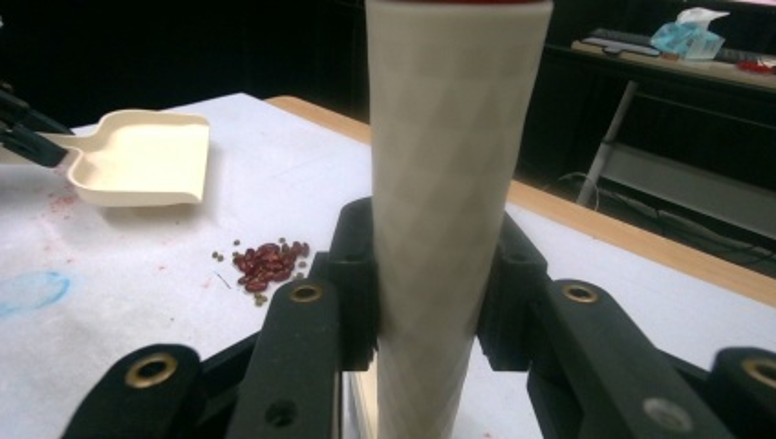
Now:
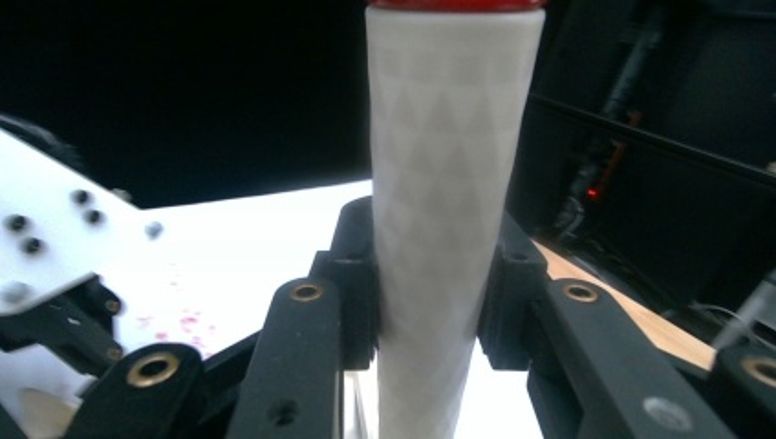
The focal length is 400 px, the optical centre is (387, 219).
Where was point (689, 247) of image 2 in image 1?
[552, 129]
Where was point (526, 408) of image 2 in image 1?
[301, 194]
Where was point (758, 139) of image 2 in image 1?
[588, 26]
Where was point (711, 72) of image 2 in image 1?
out of view
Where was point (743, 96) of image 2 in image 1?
out of view
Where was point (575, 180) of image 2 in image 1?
hidden
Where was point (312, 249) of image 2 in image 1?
[164, 141]
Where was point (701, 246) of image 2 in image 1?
[560, 126]
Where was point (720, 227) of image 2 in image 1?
[570, 107]
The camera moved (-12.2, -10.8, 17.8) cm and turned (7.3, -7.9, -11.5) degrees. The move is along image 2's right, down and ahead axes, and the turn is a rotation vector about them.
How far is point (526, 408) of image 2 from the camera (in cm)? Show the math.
In image 1: (301, 194)
Lens distortion: small
Corrected for the turn = (301, 194) rotated by (-7.3, 7.9, 11.5) degrees = (359, 234)
Disparity in y = 234 − 408 = -174 px
Pixels from centre = 234 − 219 = 15 px
Depth = (focal length × move down − pixels from centre × move ahead) ÷ disparity = (400 × (-10.8) − 15 × 17.8) ÷ (-174) = (-4320 − 267) ÷ (-174) = -4587 ÷ (-174) = 26.4 cm
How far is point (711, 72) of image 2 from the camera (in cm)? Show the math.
In image 1: out of view, so can't triangulate
Estimated depth ≈ 146.1 cm
